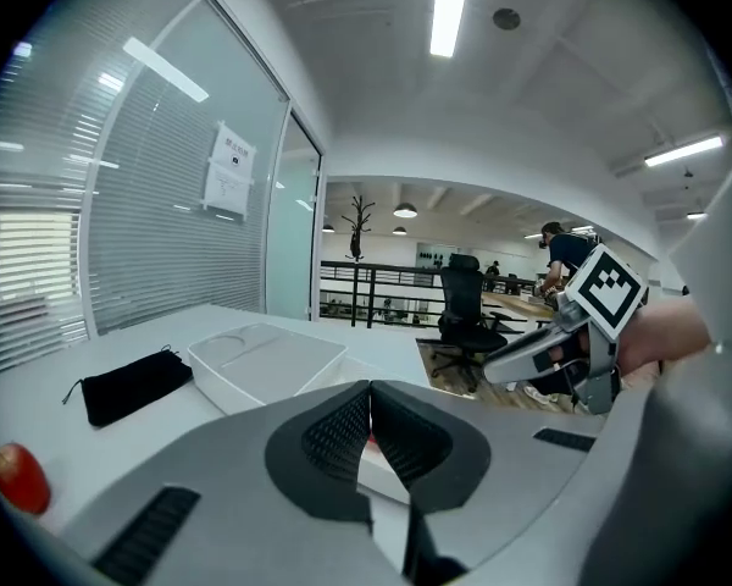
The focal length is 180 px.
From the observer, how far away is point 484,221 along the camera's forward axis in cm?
350.2

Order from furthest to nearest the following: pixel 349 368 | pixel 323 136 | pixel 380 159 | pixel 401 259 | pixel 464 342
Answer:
pixel 401 259, pixel 380 159, pixel 323 136, pixel 464 342, pixel 349 368

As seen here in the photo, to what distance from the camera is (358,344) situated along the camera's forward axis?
1.755 feet

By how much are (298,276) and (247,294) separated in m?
0.81

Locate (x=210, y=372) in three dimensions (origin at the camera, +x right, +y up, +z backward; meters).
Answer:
(-0.236, -0.122, -0.217)

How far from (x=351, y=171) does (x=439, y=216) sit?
2.37 metres

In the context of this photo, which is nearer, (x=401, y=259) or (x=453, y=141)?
(x=453, y=141)

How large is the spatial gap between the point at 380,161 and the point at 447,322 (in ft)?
6.63

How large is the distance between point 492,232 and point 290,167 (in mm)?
4085

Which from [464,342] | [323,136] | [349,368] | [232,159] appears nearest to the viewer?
[349,368]

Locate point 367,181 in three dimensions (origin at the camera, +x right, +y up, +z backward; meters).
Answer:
(0.023, 1.475, -2.206)

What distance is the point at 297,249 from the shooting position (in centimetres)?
176.1

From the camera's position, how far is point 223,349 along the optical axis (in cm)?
27.2

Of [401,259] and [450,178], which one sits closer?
[450,178]

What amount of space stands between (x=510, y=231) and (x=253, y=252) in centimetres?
481.7

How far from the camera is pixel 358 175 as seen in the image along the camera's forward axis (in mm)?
2051

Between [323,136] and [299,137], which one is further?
[323,136]

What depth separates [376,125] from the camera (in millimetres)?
1910

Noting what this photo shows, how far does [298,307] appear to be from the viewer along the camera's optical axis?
1934 mm

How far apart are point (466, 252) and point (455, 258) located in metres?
2.46

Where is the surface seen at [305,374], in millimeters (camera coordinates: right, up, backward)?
(-87, -118, -247)

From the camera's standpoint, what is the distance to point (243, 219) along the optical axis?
944mm

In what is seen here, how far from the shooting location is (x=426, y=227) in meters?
3.70
